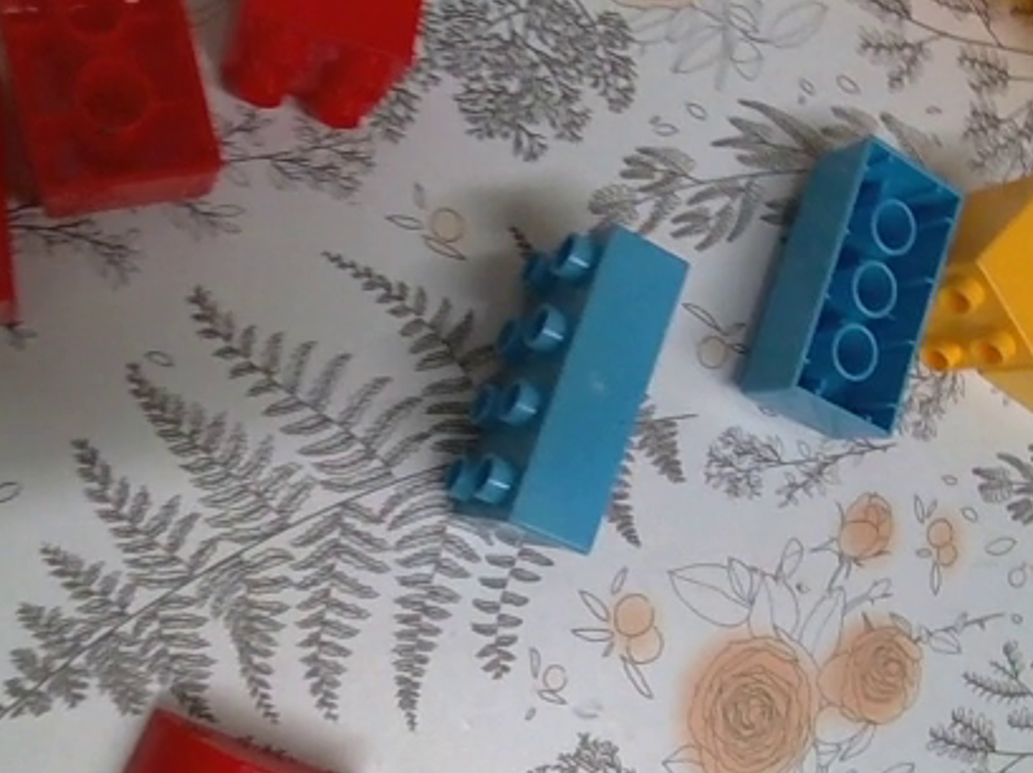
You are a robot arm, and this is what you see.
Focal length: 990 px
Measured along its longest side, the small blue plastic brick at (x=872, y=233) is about 66 mm.
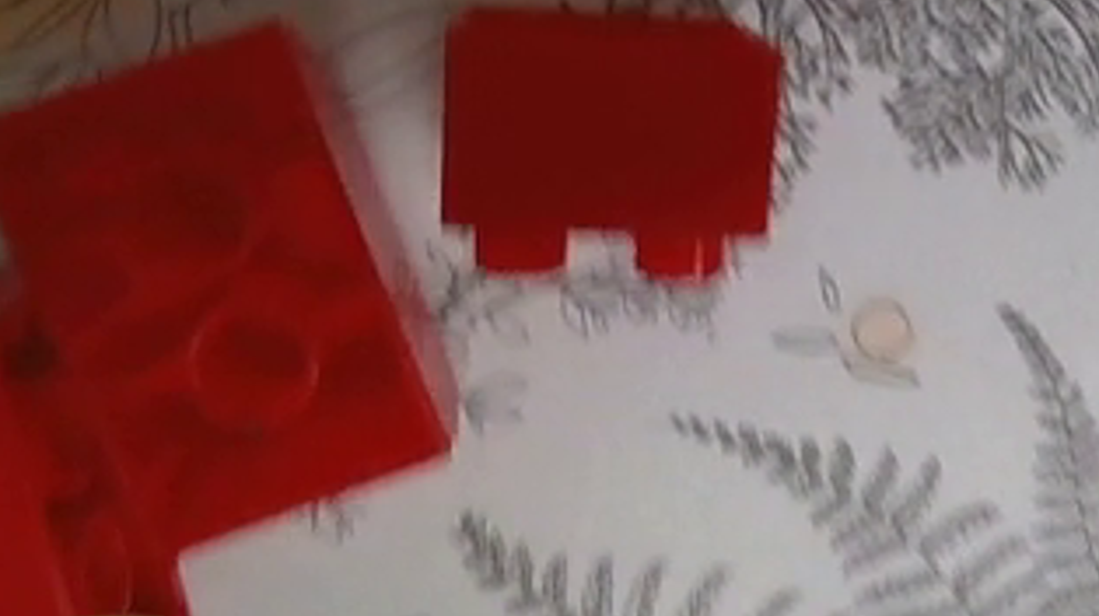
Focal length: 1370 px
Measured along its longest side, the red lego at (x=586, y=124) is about 31 mm.
